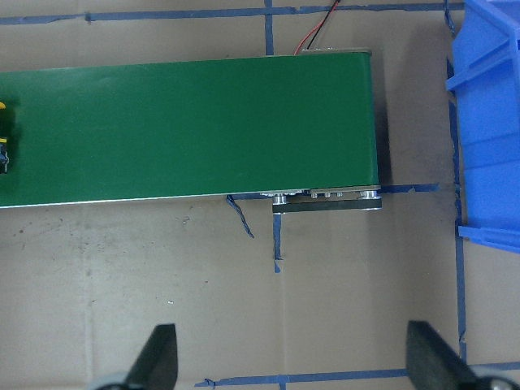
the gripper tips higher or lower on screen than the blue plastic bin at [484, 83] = lower
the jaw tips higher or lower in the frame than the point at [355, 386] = higher
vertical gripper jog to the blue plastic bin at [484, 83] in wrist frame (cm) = up by 15.3
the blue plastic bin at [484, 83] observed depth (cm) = 42.4
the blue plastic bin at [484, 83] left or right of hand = right
